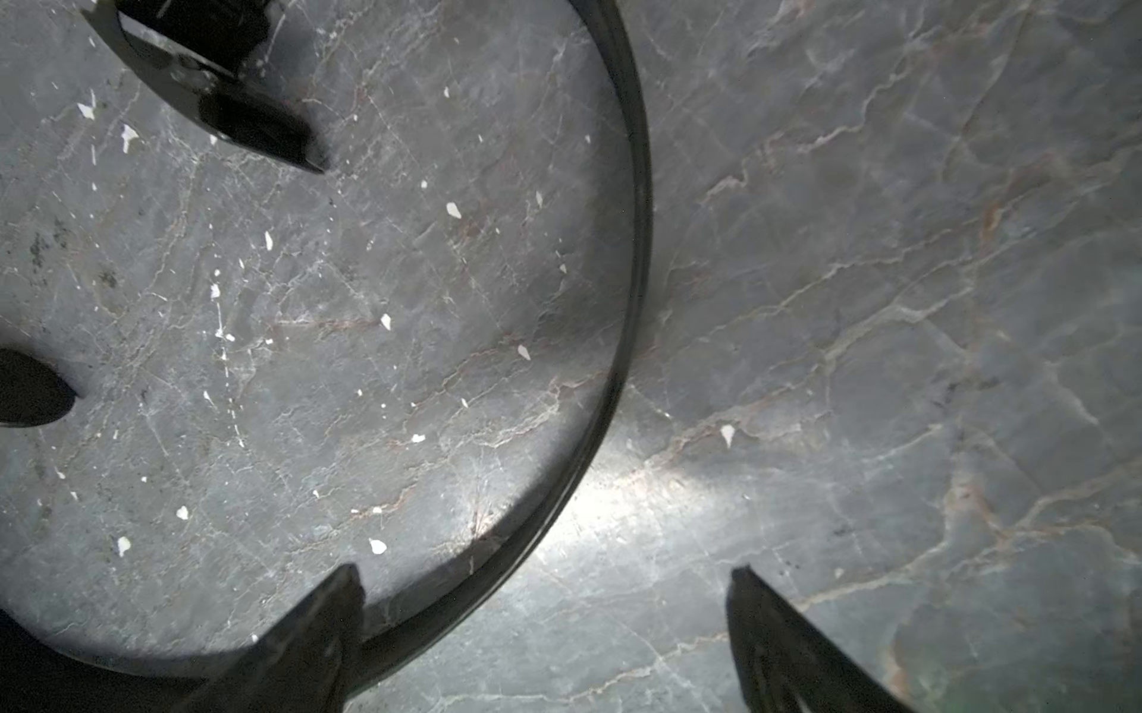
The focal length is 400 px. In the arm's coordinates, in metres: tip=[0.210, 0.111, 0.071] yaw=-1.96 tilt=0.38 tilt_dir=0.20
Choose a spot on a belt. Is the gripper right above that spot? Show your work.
Belt: at (642, 247)
Going straight down, the gripper lands at: (591, 470)
Offset right in the image: about 0.017 m
Offset up in the image: about 0.078 m
Image right, in the arm's axes = (cos(yaw), sin(yaw)) = (cos(-1.96), sin(-1.96)) = (-0.379, -0.925)
Image up, in the arm's axes = (-sin(yaw), cos(yaw)) = (0.925, -0.379)
Move = offset right * image right + offset up * image up = 0.017 * (-0.379, -0.925) + 0.078 * (0.925, -0.379) = (0.066, -0.045) m
New position = tip + move = (0.210, 0.111) + (0.066, -0.045) = (0.276, 0.066) m
Distance to move = sqrt(0.066^2 + (-0.045)^2) = 0.080 m
Lined up (within 0.02 m)? 0.080 >= 0.02, so no
